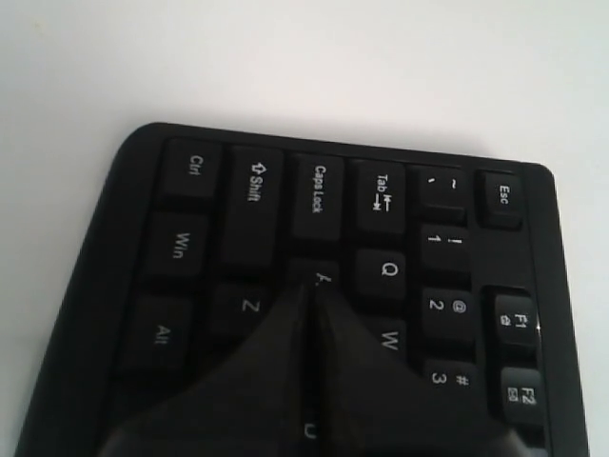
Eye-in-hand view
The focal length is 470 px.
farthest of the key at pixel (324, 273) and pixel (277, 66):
Pixel (277, 66).
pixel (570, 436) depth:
12 cm.
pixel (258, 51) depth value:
18 cm.
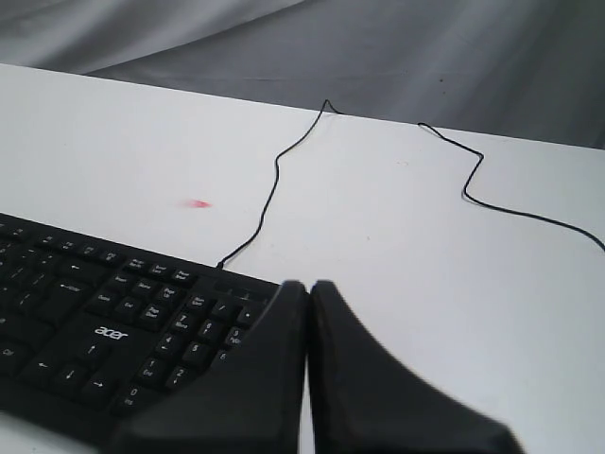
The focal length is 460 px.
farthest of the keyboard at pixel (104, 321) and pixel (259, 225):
Pixel (259, 225).
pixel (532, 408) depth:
30 cm.
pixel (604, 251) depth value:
45 cm.
